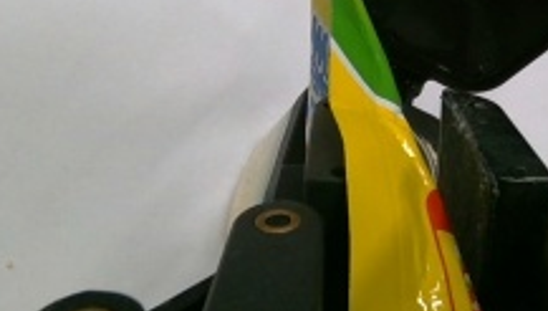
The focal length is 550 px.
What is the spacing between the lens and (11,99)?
262 millimetres

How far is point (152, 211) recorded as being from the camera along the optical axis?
0.27m

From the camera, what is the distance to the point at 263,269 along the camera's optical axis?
2.66 inches

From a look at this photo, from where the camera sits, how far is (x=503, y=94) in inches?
13.98

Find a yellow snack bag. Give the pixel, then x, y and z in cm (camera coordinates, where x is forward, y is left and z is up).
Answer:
[387,243], at (8.0, -1.7, -1.3)

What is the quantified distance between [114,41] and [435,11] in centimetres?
16.4

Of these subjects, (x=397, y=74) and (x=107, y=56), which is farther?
(x=107, y=56)

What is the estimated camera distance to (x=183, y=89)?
288 mm

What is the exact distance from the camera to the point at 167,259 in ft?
0.86

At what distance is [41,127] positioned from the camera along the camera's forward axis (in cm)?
26.2

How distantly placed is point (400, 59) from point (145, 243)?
141mm

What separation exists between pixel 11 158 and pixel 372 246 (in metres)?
0.22

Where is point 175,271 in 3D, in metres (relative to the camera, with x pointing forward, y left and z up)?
(0.261, 0.044, -0.053)

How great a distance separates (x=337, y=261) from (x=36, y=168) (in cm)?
20.5

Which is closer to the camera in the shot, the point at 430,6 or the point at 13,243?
the point at 430,6

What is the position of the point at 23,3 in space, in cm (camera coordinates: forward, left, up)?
(27.6, 11.8, 7.3)

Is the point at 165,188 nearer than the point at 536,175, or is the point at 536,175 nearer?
the point at 536,175

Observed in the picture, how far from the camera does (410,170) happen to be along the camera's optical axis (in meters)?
0.09
